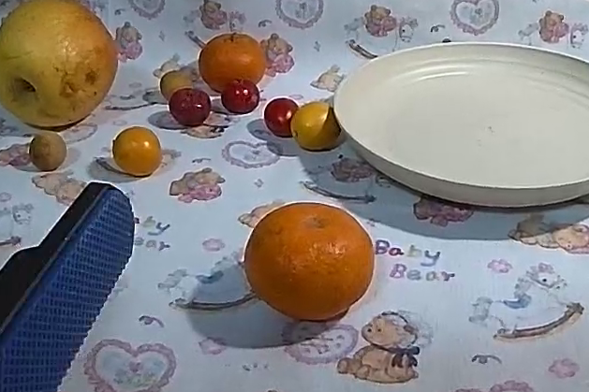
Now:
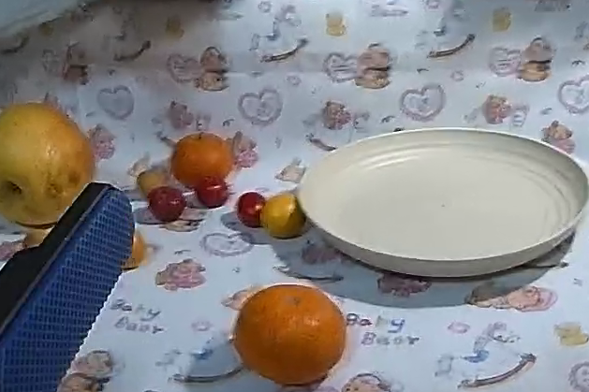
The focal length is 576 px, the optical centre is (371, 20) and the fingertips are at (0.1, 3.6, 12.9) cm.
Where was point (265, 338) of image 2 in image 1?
[280, 265]
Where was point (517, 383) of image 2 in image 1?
[560, 337]
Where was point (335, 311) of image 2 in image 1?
[363, 237]
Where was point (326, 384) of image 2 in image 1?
[345, 321]
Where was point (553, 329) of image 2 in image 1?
out of view
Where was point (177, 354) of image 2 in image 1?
[182, 275]
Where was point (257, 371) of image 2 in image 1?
[267, 302]
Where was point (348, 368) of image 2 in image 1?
[372, 304]
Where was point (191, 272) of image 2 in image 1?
[209, 183]
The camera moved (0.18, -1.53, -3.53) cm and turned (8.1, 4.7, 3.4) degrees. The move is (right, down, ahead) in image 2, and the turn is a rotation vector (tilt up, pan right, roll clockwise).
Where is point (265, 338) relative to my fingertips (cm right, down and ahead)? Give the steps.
Match in image 1: (280, 265)
Lens distortion: too large to triangulate
Depth ≈ 21.4 cm
Right of the camera ≈ -4.5 cm
Down from the camera ≈ 13.4 cm
From the fingertips = (right, down, depth) - fingertips = (-4.5, 13.4, 21.4) - (0.1, 3.6, 12.9) = (-4.6, 9.8, 8.5) cm
Would the fingertips close on that exact spot? no
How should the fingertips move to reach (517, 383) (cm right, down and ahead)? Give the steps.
Match in image 1: (560, 337)
Lens distortion: too large to triangulate
Depth ≈ 21.6 cm
Right of the camera ≈ 6.6 cm
Down from the camera ≈ 16.3 cm
From the fingertips = (right, down, depth) - fingertips = (6.6, 16.3, 21.6) - (0.1, 3.6, 12.9) = (6.5, 12.7, 8.7) cm
Would the fingertips close on that exact spot? no
